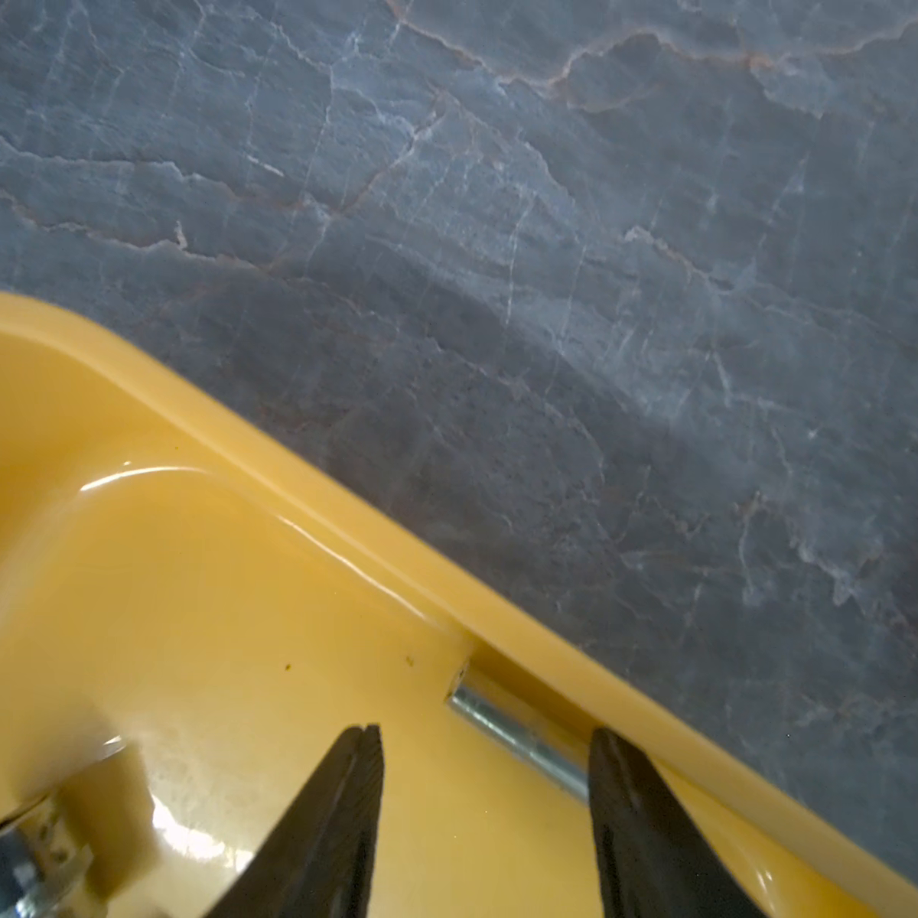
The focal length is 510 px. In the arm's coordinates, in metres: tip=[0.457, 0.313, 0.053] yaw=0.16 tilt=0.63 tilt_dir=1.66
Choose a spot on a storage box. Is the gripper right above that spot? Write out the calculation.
Storage box: at (3, 557)
Spot straight below the gripper: (480, 701)
Offset right in the image: about -0.117 m
Offset up in the image: about 0.032 m
Image right, in the arm's axes = (cos(yaw), sin(yaw)) = (cos(0.16), sin(0.16)) = (0.987, 0.159)
Image up, in the arm's axes = (-sin(yaw), cos(yaw)) = (-0.159, 0.987)
Move = offset right * image right + offset up * image up = -0.117 * (0.987, 0.159) + 0.032 * (-0.159, 0.987) = (-0.121, 0.013) m
Target = tip + move = (0.457, 0.313) + (-0.121, 0.013) = (0.336, 0.326) m
Distance to move = sqrt((-0.121)^2 + 0.013^2) = 0.122 m
Lined up (within 0.02 m)? 0.122 >= 0.02, so no
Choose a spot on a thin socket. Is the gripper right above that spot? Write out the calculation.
Thin socket: at (512, 735)
Spot straight below the gripper: (480, 701)
Offset right in the image: about 0.008 m
Offset up in the image: about -0.007 m
Image right, in the arm's axes = (cos(yaw), sin(yaw)) = (cos(0.16), sin(0.16)) = (0.987, 0.159)
Image up, in the arm's axes = (-sin(yaw), cos(yaw)) = (-0.159, 0.987)
Move = offset right * image right + offset up * image up = 0.008 * (0.987, 0.159) + (-0.007) * (-0.159, 0.987) = (0.009, -0.006) m
Target = tip + move = (0.457, 0.313) + (0.009, -0.006) = (0.466, 0.307) m
Distance to move = sqrt(0.009^2 + (-0.006)^2) = 0.011 m
Lined up (within 0.02 m)? 0.011 < 0.02, so yes
